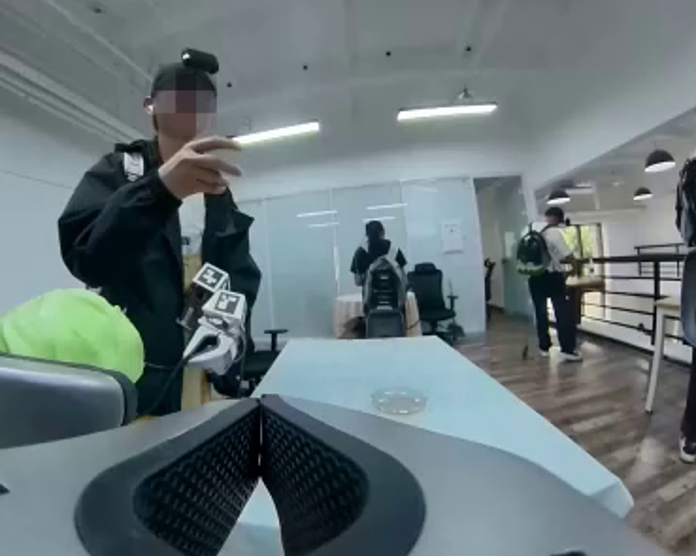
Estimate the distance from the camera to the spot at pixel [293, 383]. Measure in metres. 0.99 meters.
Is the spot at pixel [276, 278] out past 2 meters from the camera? Yes.
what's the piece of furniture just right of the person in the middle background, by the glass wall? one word Chair
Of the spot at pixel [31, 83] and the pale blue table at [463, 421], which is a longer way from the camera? The spot at pixel [31, 83].
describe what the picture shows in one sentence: A gripper's dark textured fingers point at a pale blue covered table with a clear round dish on it, while a person in a black jacket and cap stands at the left and other people are in the office-like room behind.
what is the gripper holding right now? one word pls Nothing
